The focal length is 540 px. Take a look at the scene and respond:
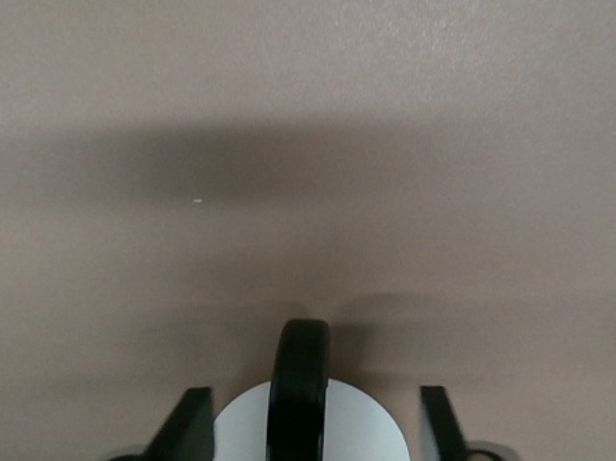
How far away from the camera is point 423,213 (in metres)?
0.202

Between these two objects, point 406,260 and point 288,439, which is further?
point 406,260

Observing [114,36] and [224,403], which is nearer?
[114,36]

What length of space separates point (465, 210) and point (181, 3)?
0.128 meters

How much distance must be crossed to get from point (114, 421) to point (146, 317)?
5.0 centimetres

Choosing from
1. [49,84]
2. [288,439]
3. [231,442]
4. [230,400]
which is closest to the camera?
[288,439]

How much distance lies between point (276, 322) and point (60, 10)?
140 millimetres

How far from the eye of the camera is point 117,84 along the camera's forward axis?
0.200 m

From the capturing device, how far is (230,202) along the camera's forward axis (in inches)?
8.17

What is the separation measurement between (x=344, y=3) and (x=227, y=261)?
0.106m

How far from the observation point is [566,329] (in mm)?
209

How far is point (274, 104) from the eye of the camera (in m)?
0.197

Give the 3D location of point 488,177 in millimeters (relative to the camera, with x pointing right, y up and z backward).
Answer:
(68, 20, -197)

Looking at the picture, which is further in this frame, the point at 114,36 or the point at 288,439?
the point at 114,36

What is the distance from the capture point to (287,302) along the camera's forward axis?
21.5 cm

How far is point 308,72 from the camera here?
0.635 ft

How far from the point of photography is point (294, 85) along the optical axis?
0.195m

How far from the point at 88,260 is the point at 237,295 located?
0.060 metres

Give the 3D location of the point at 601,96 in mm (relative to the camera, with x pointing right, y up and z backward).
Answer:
(107, 49, -187)

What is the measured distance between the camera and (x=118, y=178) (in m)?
0.209

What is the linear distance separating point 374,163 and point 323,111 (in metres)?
0.027

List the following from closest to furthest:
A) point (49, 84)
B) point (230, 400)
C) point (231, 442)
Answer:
point (231, 442), point (49, 84), point (230, 400)

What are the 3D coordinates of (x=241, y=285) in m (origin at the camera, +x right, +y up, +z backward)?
(-0.026, -0.021, -0.215)
